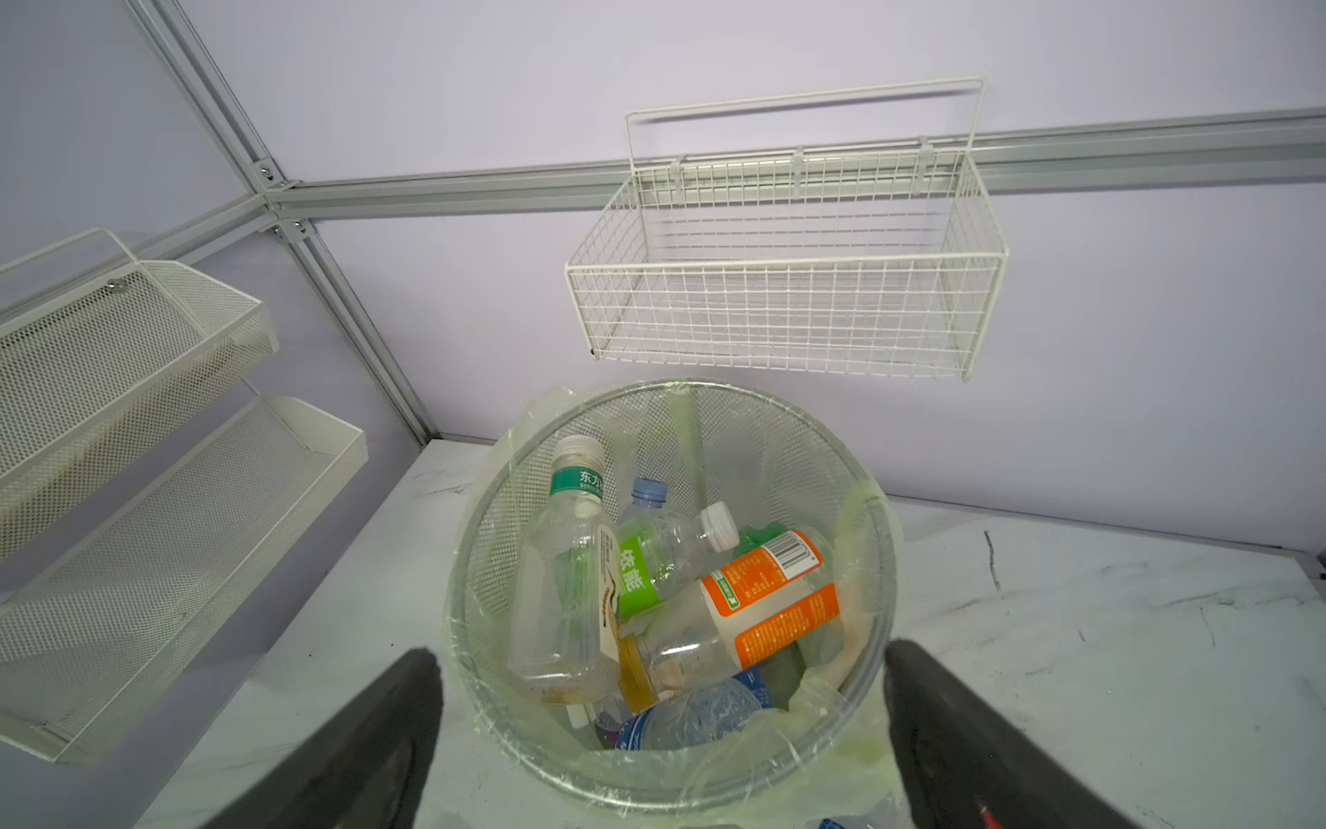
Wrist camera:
If you packed items into a bag while scanning the picture left to right, would the tall bottle at (x=565, y=575) go in after the orange-label bottle at (x=769, y=602)?
Answer:
No.
Turn the photo upside down with a half-turn. Is the orange-label bottle at (x=769, y=602) then to the right or left of the tall bottle at (x=565, y=575)?
Answer:
Left.
